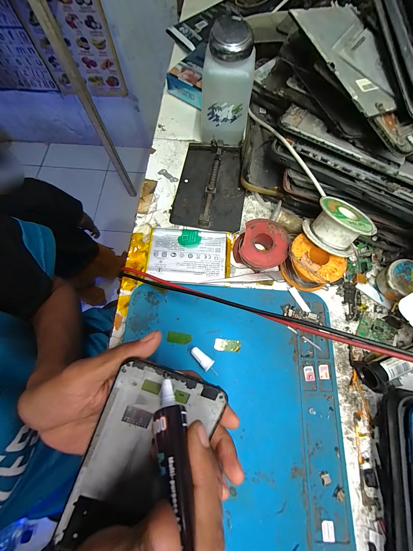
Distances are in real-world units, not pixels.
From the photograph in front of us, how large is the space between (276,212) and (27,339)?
33.4 cm

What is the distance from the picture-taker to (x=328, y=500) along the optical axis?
0.582 feet

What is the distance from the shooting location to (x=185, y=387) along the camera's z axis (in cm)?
14.3

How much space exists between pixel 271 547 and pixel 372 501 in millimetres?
87

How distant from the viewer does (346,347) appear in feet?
0.708

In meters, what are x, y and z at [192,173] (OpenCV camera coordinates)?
(-0.017, -0.125, 0.274)

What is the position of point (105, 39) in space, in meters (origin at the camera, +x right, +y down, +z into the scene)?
(-0.456, -1.065, 1.010)

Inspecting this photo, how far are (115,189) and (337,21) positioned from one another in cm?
147.1

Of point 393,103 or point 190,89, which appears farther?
point 190,89

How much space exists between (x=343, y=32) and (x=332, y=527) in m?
0.412

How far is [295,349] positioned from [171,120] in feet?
1.066

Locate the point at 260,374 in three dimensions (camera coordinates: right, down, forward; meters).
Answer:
(0.049, 0.092, 0.206)

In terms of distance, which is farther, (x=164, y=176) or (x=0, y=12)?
(x=0, y=12)

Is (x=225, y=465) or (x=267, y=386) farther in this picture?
(x=267, y=386)

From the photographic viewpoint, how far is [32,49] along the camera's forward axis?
3.547 ft

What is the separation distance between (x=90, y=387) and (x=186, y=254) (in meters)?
0.142

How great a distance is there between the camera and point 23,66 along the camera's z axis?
1.161 meters

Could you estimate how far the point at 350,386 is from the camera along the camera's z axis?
205 mm

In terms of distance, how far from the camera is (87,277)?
0.826 metres

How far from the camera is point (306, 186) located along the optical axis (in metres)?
0.224

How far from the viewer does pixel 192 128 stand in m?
0.299

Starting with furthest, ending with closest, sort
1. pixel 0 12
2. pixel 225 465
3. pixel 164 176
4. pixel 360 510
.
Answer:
pixel 0 12 → pixel 164 176 → pixel 360 510 → pixel 225 465

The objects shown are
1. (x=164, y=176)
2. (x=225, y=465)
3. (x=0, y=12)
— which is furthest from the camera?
(x=0, y=12)
